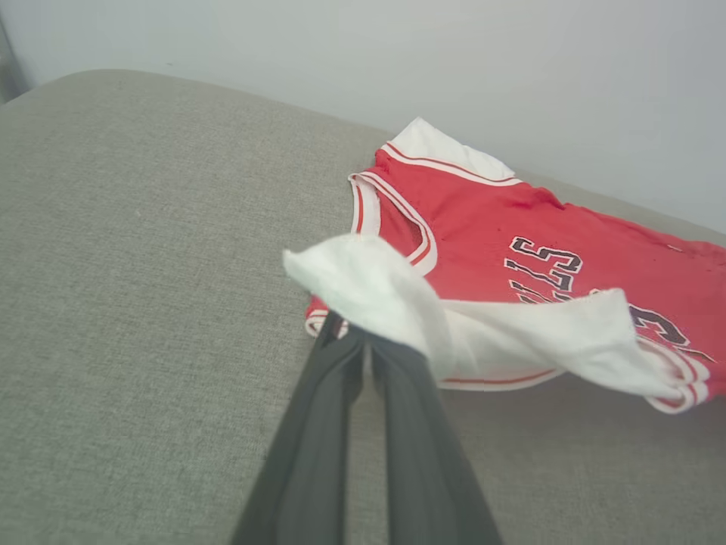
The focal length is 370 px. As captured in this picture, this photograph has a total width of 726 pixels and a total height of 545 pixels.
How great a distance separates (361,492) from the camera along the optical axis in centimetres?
19.6

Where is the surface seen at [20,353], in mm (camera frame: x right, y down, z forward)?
(-180, 42, 200)

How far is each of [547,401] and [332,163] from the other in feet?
0.922

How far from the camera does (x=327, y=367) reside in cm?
7.3

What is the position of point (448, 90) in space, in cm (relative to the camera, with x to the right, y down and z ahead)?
(14.0, -29.8, 58.8)

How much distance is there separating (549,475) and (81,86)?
551 millimetres

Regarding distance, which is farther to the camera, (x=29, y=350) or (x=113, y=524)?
(x=29, y=350)

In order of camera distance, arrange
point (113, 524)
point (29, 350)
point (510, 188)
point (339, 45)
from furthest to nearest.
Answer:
point (339, 45) → point (510, 188) → point (29, 350) → point (113, 524)

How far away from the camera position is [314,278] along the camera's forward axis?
0.284ft

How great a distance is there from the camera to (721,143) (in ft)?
1.964

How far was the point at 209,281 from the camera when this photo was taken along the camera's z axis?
24.7 cm

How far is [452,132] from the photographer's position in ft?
2.088

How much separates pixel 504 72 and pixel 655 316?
0.434 m

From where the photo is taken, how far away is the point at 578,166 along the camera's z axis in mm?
657

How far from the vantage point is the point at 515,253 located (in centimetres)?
32.8

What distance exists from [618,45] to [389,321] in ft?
2.217

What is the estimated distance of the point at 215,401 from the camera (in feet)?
0.672

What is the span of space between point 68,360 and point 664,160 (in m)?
0.870

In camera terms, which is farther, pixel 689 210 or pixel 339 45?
pixel 689 210

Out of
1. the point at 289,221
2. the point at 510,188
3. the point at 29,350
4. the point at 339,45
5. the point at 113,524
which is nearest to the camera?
the point at 113,524

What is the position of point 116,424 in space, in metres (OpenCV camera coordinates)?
(-0.122, 0.075, 0.190)

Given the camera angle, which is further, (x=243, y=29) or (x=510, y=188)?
(x=243, y=29)

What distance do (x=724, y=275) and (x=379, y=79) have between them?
0.536 metres
